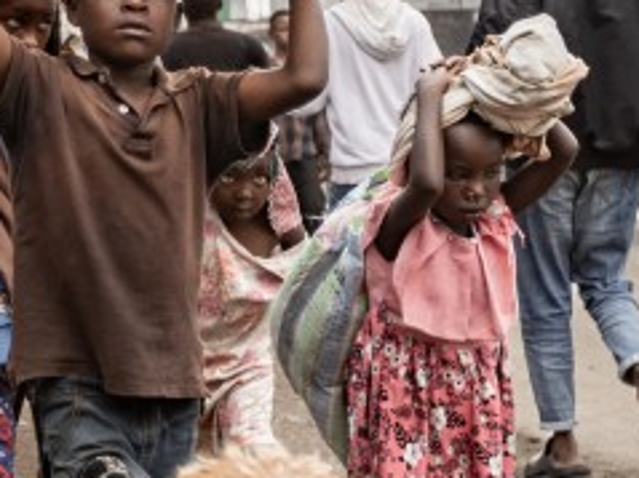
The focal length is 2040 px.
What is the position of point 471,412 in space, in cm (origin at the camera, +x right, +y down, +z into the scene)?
(44, 50, 586)

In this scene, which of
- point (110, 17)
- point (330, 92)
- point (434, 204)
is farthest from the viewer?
point (330, 92)

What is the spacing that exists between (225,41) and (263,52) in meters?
0.35

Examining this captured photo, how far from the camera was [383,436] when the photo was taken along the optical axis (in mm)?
5761

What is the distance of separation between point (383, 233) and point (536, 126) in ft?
1.83

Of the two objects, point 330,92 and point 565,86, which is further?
point 330,92

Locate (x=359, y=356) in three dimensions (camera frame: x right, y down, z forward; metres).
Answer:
(0.11, 0.33, 5.80)

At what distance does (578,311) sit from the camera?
51.7 feet

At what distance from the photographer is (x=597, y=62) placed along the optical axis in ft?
28.6

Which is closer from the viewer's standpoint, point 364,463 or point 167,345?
point 167,345

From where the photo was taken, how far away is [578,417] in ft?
34.6

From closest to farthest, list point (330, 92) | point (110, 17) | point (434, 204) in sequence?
point (110, 17) → point (434, 204) → point (330, 92)

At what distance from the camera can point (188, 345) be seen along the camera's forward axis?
4927 mm

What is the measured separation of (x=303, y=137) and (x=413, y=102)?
4.81 meters

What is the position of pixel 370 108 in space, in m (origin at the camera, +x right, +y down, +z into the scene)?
(0.26, -0.67, 10.42)

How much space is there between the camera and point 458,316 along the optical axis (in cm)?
583

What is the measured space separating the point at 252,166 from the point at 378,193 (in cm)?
114

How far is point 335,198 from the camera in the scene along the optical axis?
11.1 meters

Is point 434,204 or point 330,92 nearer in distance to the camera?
point 434,204

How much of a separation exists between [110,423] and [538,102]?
1725mm

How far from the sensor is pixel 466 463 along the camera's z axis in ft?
19.2

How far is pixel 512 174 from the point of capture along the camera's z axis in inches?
253

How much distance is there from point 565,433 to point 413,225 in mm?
2846
